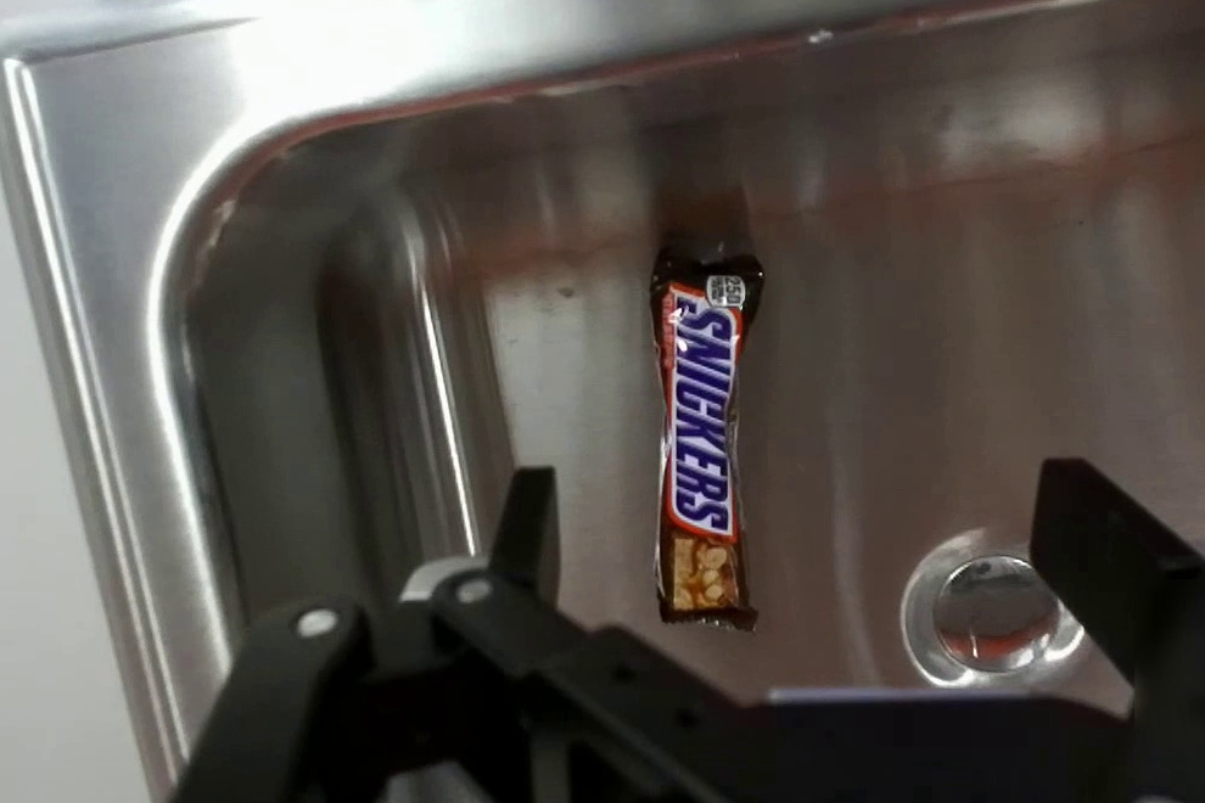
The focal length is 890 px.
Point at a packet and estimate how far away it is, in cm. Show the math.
Pixel: (704, 420)
Opposite edges: (699, 622), (707, 262)
Size in pixels = sqrt((707 - 699)^2 + (622 - 262)^2) = 360 px
Physical size ≈ 12.4 cm
Depth = focal length * physical size / size in pixels = 890 * 12.4 / 360 = 30.7 cm
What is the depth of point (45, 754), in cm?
35.8
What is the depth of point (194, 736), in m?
0.213
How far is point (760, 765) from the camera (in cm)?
7.7
